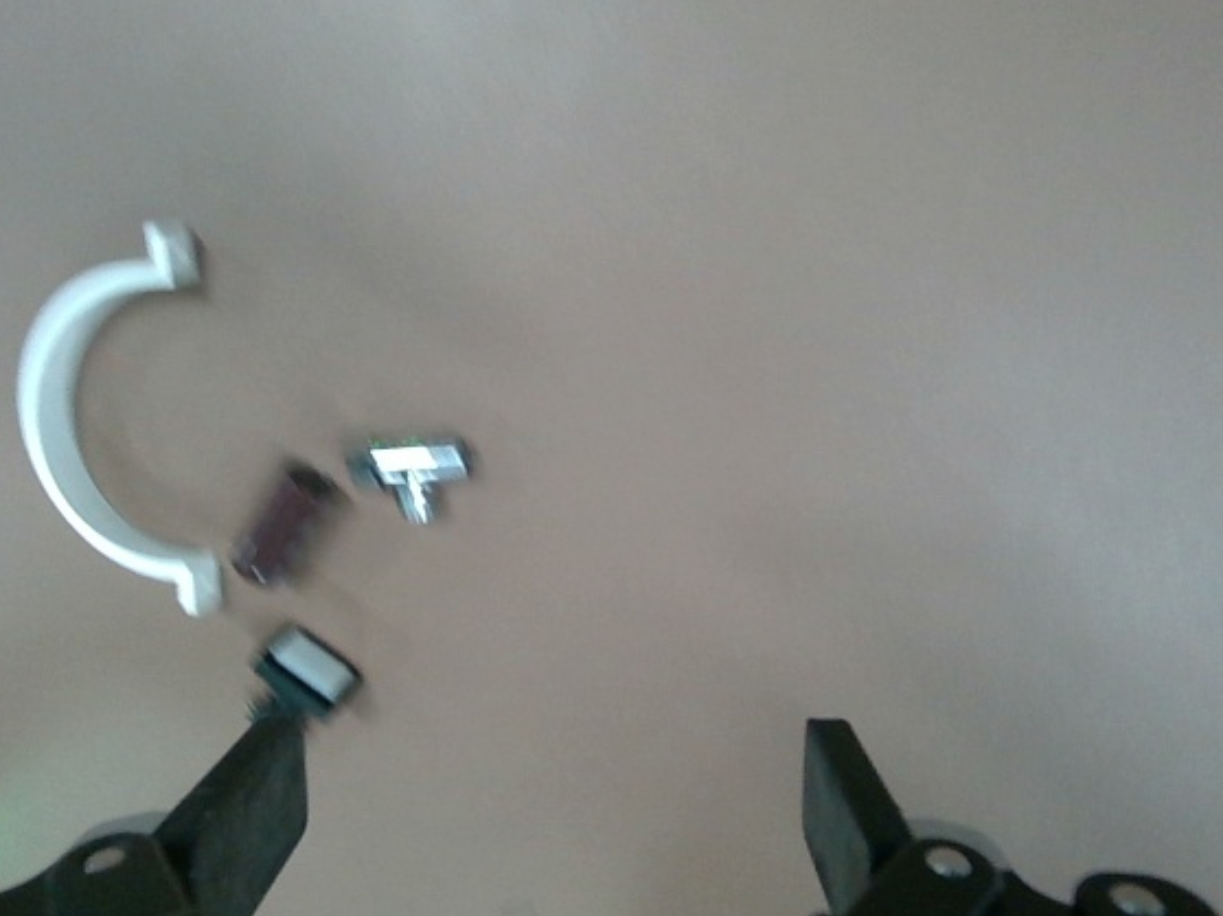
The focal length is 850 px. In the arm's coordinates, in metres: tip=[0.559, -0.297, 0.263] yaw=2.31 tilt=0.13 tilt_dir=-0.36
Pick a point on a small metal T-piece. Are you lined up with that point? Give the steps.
Small metal T-piece: pixel (415, 470)
Going straight down, the gripper lands at: (648, 491)
Offset right in the picture ≈ -0.113 m
Offset up in the picture ≈ 0.014 m
Picture right, in the arm's axes = (cos(yaw), sin(yaw)) = (cos(2.31), sin(2.31)) = (-0.674, 0.739)
Picture up, in the arm's axes = (-sin(yaw), cos(yaw)) = (-0.739, -0.674)
Move = offset right * picture right + offset up * picture up = -0.113 * (-0.674, 0.739) + 0.014 * (-0.739, -0.674) = (0.066, -0.093) m
Goal = tip + move = (0.559, -0.297) + (0.066, -0.093) = (0.625, -0.390) m
Distance to move = sqrt(0.066^2 + (-0.093)^2) = 0.114 m
Lined up (within 0.02 m)? 0.114 >= 0.02, so no
